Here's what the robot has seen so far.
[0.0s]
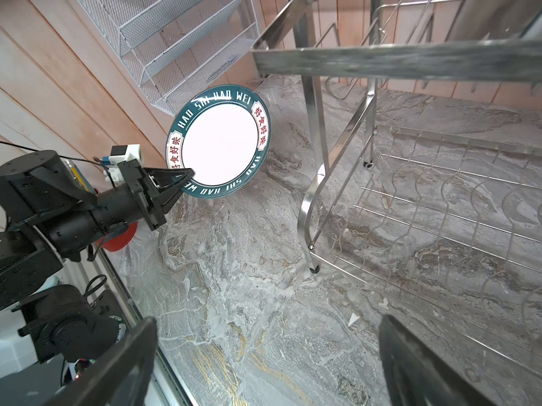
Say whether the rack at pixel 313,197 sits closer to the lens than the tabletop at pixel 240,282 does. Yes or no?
yes
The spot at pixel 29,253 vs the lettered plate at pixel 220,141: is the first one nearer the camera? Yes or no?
yes
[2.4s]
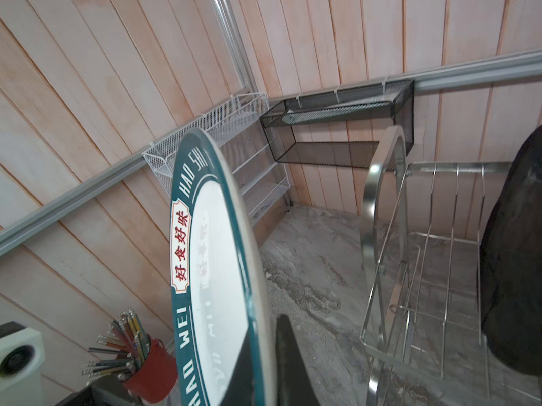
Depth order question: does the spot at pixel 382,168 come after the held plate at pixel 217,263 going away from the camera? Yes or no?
yes
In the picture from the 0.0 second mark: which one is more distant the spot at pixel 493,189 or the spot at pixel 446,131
That's the spot at pixel 446,131.
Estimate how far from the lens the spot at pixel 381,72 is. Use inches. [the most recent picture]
About 19.9 inches from the camera.
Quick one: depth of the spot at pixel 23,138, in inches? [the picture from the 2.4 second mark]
Looks like 16.0 inches.
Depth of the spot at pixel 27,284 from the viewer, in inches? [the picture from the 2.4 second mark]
Its depth is about 17.4 inches.
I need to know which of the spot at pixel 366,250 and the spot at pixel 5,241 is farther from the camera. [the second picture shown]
My answer is the spot at pixel 5,241.
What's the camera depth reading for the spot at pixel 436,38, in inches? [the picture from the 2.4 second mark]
I'd estimate 16.6 inches.
